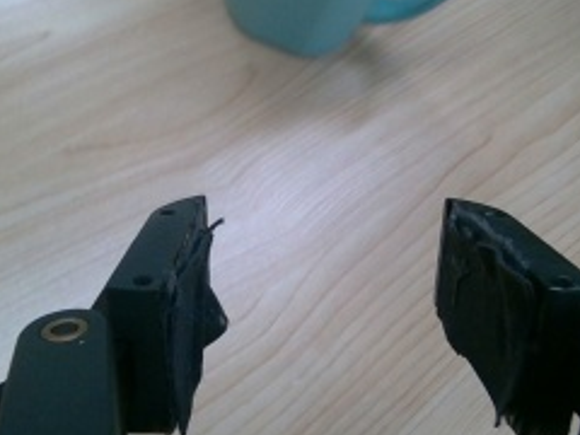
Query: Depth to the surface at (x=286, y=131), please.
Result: about 250 mm
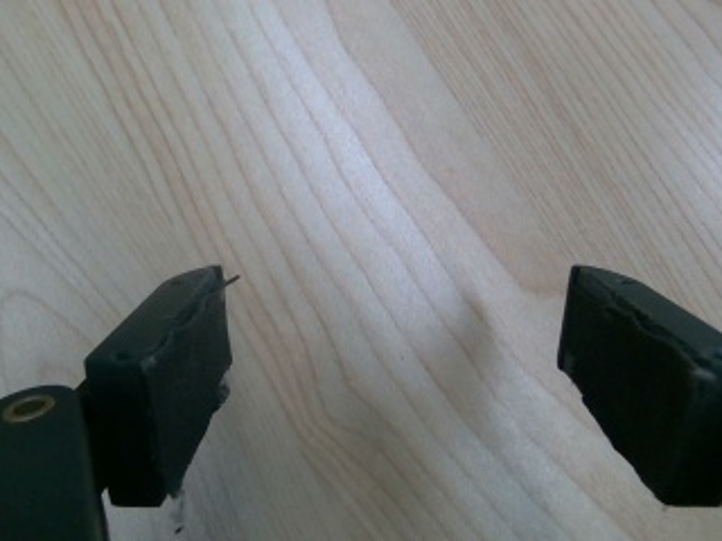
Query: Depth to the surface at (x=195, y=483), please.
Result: about 122 mm
